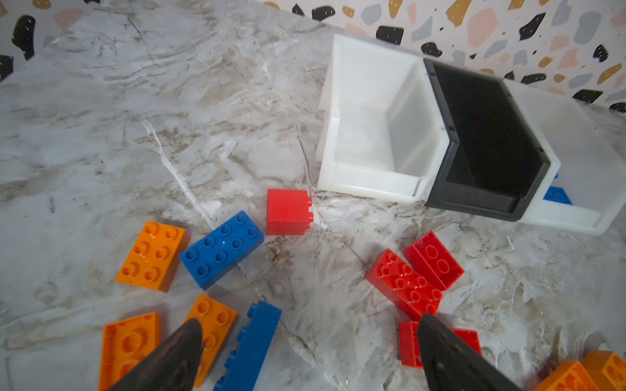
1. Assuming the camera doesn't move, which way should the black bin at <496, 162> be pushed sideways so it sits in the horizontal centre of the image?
left
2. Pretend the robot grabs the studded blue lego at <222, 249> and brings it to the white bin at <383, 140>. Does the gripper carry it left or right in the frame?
right
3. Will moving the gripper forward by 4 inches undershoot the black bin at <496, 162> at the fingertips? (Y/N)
Y
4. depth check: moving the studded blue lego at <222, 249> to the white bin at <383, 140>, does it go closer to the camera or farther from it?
farther
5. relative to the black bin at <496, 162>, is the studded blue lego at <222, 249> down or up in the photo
down
